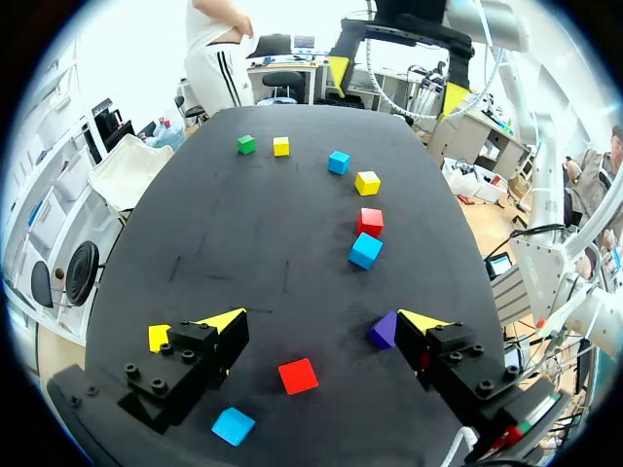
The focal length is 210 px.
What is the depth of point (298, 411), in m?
0.155
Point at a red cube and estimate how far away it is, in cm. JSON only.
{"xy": [297, 374], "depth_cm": 15.7}
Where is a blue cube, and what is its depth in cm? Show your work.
Pixel: (366, 248)
Edges: (358, 264), (372, 237)
Size in pixels = sqrt((372 - 358)^2 + (264 - 237)^2) = 30 px
True size ≈ 3.8 cm
Distance = focal length * true size / size in pixels = 210 * 3.8 / 30 = 26.6 cm
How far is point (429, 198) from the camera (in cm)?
35.7
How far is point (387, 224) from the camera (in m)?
0.309
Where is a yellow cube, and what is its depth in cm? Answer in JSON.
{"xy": [366, 184], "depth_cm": 32.0}
